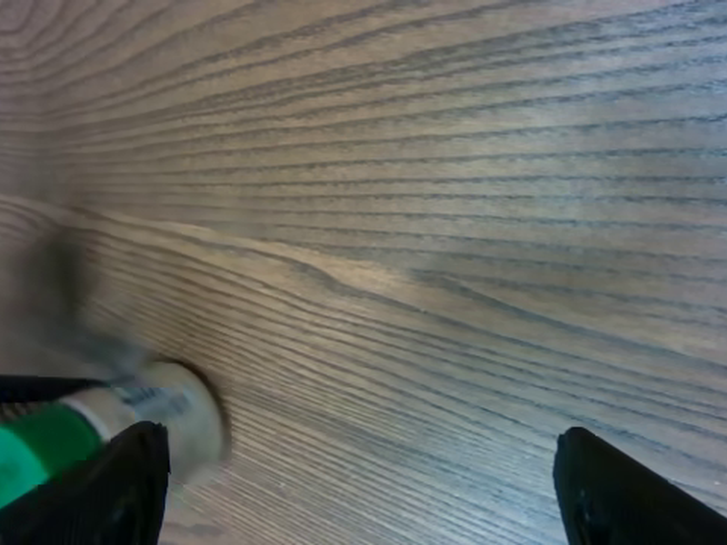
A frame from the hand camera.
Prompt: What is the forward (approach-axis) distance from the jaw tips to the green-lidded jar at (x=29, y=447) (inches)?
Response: 3.0in

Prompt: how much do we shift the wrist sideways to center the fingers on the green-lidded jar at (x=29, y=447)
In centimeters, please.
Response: left 13.9cm

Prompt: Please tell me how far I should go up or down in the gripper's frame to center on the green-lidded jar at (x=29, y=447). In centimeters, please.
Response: down 7.5cm

